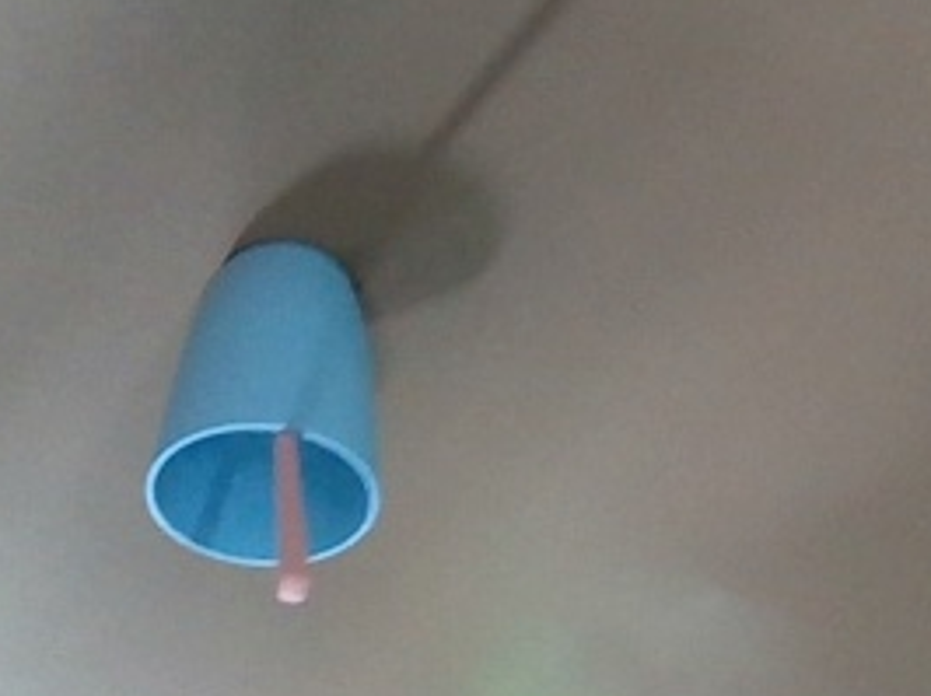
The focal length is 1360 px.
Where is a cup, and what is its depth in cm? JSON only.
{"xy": [274, 372], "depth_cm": 44.8}
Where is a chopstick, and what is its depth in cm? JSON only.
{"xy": [295, 515], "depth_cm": 42.7}
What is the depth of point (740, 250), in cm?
54.2
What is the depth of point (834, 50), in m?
0.478
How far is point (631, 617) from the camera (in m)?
0.725
